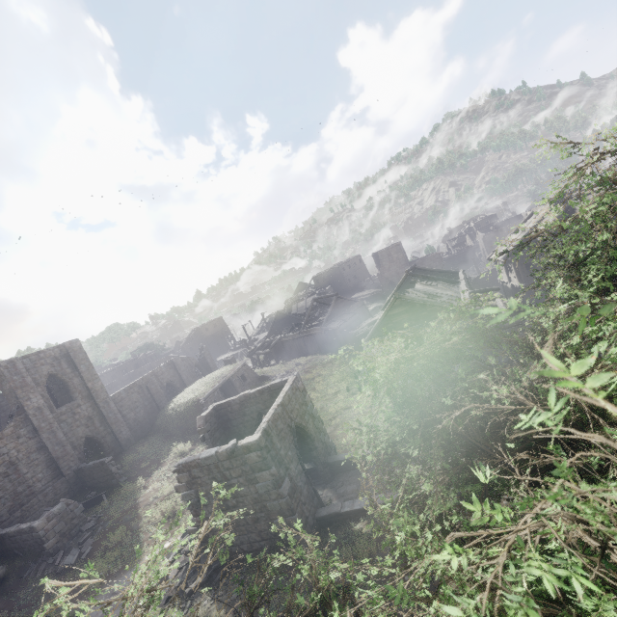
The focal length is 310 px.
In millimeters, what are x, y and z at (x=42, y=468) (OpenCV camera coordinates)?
(-19075, 11459, 22156)

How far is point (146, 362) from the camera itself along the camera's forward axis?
2312 inches

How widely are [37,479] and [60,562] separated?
795 cm

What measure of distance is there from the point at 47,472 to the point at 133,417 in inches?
306

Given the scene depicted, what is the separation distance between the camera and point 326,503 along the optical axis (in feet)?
47.0

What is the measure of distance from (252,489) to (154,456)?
1775 cm

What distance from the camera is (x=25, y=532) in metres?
16.8

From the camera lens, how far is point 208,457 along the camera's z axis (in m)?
12.0

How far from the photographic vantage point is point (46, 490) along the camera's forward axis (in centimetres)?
2173

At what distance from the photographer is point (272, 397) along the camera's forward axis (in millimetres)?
17281

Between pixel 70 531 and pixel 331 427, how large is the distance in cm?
1646

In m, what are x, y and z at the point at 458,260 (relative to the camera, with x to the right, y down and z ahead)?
(36.41, -11.59, 74.94)

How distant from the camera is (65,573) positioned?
1603 centimetres

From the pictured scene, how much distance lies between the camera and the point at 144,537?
17.1 meters

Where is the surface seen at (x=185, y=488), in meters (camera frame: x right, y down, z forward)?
(-5.03, 7.36, 12.63)

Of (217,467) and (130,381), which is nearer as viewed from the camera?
(217,467)

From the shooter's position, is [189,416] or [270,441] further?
[189,416]

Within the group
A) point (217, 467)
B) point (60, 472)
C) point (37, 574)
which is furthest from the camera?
point (60, 472)

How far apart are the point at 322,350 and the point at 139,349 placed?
57310 millimetres

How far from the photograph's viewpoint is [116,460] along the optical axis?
26.2m

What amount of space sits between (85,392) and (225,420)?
1657 cm

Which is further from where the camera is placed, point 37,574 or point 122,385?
point 122,385

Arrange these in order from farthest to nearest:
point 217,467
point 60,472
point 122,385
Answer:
point 122,385 → point 60,472 → point 217,467
